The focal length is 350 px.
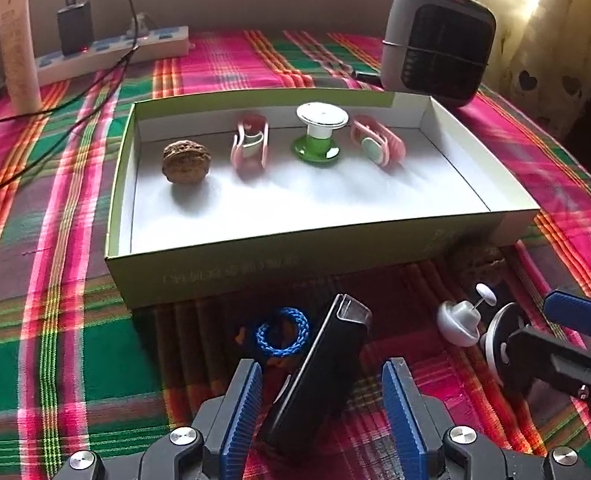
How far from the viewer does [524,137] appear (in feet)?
1.181

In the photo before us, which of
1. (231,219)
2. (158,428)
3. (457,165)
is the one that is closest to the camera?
(158,428)

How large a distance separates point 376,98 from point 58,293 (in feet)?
0.859

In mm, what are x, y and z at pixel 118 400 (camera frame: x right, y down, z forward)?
(-75, 64, 122)

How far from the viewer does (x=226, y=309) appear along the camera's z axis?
0.516 ft

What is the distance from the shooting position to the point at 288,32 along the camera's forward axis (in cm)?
50.6

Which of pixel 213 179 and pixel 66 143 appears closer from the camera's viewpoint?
pixel 213 179

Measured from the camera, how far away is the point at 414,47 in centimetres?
29.9

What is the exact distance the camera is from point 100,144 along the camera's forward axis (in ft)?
0.788

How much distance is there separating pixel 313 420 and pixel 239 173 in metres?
0.162

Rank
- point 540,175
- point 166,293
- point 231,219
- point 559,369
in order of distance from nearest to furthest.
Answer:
point 559,369
point 166,293
point 231,219
point 540,175

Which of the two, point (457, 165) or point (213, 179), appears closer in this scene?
point (213, 179)

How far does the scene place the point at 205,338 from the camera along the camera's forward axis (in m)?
0.147

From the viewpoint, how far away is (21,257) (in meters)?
0.164

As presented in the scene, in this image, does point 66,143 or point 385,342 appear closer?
point 385,342

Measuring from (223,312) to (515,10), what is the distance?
0.844 m

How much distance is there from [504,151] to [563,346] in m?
0.278

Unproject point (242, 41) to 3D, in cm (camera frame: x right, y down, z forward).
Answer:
(-7.9, -28.6, 44.6)

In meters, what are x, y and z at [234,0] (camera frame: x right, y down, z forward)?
(-0.109, -0.407, 0.492)

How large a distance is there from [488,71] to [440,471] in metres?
0.877

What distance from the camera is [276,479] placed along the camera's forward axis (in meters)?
0.109

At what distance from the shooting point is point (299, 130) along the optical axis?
267 millimetres

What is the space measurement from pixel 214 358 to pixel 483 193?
0.708ft
